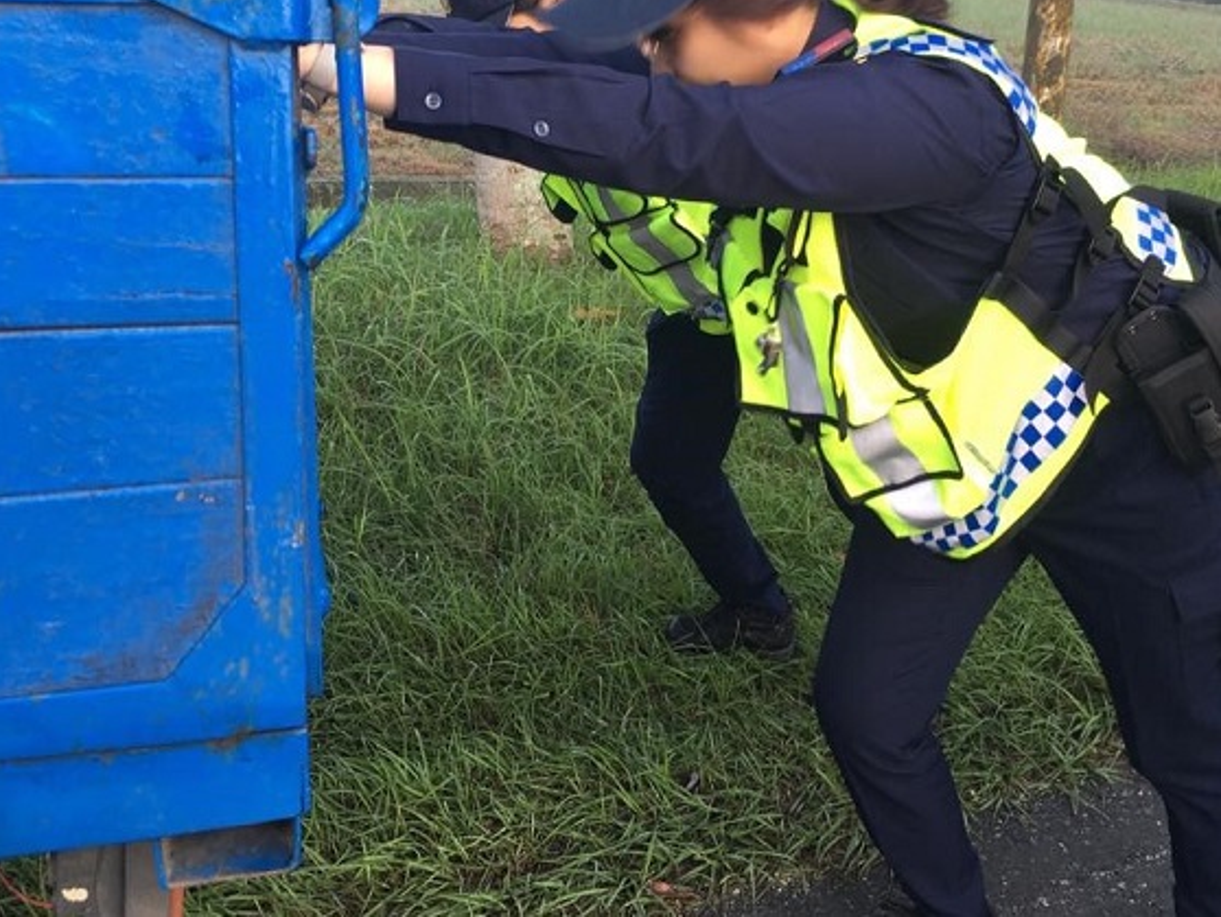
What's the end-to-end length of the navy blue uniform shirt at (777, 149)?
About 0.83 m, I think.
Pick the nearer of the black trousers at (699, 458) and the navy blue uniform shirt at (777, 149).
Closer: the navy blue uniform shirt
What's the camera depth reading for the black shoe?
3.30 m from the camera.
